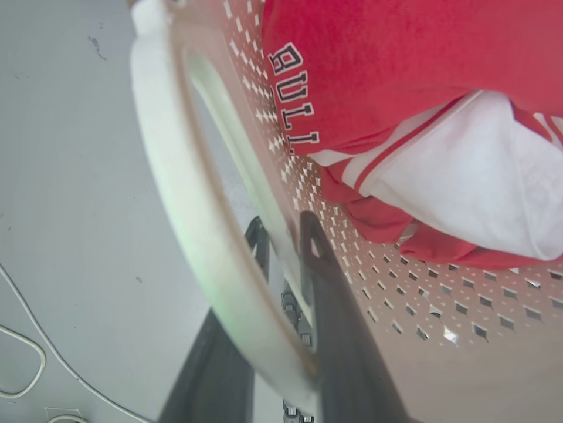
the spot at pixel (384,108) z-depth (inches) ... 4.8
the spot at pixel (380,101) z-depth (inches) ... 4.8
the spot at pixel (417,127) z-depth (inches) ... 5.4
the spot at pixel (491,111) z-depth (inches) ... 4.8
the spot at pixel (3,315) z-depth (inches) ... 21.7
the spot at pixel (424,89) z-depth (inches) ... 4.5
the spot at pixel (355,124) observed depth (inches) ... 5.2
